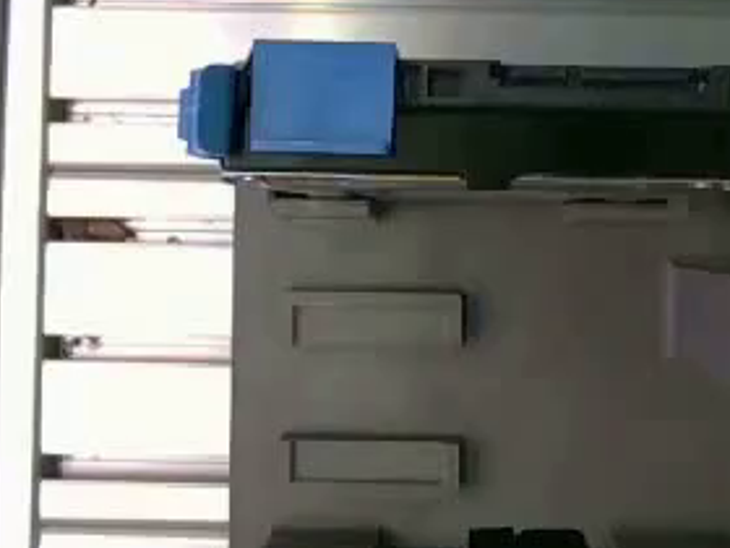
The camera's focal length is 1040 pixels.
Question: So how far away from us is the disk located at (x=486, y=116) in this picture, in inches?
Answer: 7.4 inches.

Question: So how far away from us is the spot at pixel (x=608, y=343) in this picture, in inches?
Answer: 13.1 inches.

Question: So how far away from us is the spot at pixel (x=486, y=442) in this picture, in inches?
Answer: 13.3 inches.

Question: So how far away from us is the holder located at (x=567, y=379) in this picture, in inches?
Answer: 13.2 inches.

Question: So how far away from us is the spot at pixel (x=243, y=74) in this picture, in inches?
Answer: 7.5 inches.

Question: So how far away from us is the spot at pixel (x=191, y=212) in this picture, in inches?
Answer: 13.9 inches.

